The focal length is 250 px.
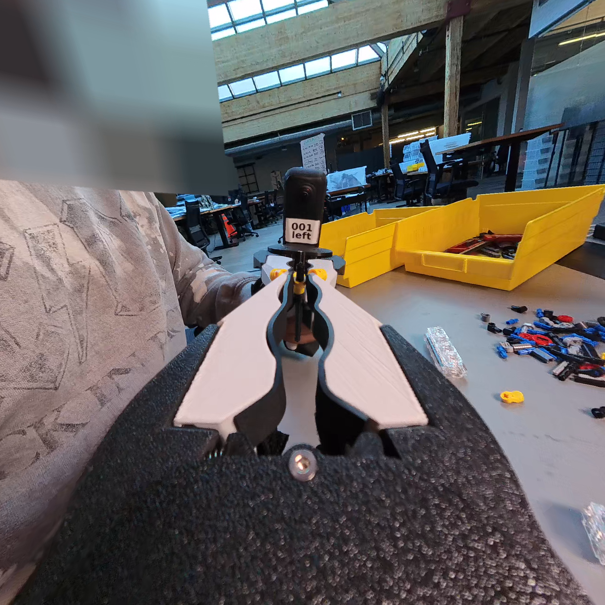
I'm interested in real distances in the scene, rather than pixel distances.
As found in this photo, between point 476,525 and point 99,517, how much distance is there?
0.224 feet

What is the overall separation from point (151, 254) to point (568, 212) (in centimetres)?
58.5

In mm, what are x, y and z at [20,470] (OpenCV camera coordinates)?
(-181, 108, 163)

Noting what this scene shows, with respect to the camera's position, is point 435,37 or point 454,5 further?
point 435,37

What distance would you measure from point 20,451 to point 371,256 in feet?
1.642

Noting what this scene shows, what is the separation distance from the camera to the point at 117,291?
0.776ft

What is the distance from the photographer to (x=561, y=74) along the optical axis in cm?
381.6

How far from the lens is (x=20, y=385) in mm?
166

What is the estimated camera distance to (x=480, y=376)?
0.245 meters

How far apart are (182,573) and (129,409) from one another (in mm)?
41

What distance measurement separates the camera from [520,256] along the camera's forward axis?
34.6cm

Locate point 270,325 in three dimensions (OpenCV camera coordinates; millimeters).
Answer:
(-12, 9, 95)

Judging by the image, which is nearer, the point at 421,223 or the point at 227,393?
the point at 227,393

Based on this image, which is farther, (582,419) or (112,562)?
(582,419)

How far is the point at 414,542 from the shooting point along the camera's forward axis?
4.2 cm

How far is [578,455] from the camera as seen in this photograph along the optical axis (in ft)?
0.557

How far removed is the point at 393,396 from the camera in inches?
2.76

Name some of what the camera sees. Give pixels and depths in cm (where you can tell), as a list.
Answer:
- yellow connector (297, 287)
- black axle (297, 320): 17.5 cm
